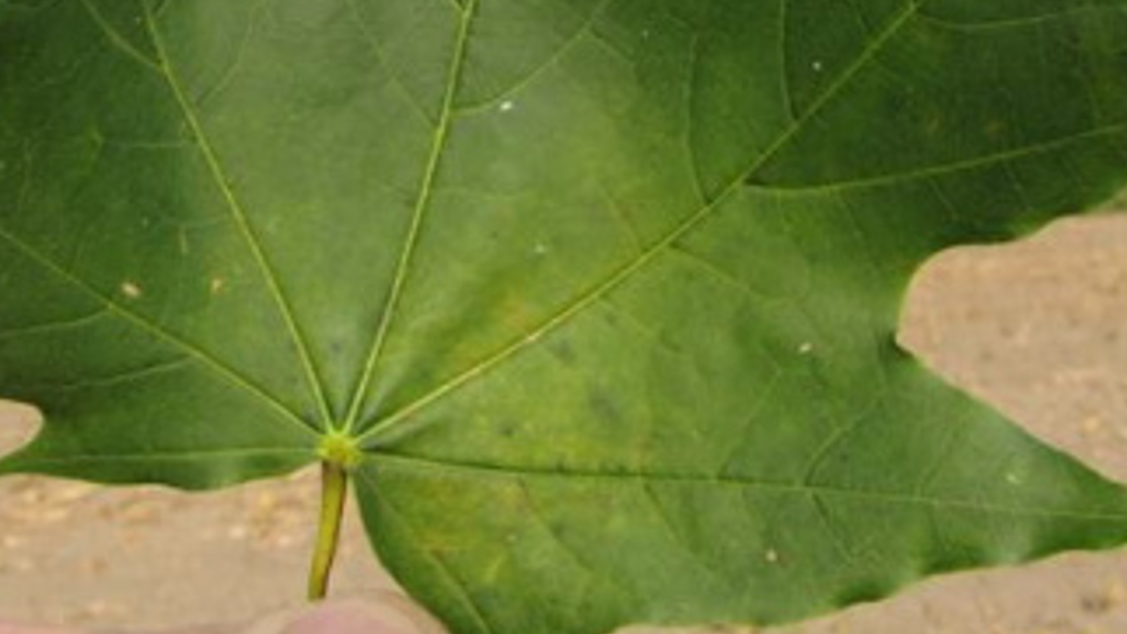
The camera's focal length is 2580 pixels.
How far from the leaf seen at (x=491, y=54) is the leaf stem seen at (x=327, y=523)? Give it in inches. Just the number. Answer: 2.0
